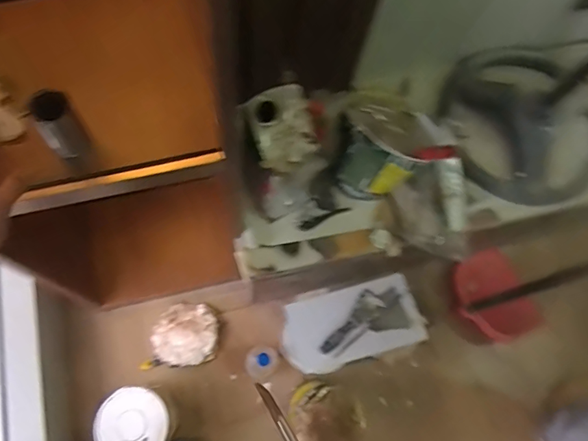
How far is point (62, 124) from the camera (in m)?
0.585
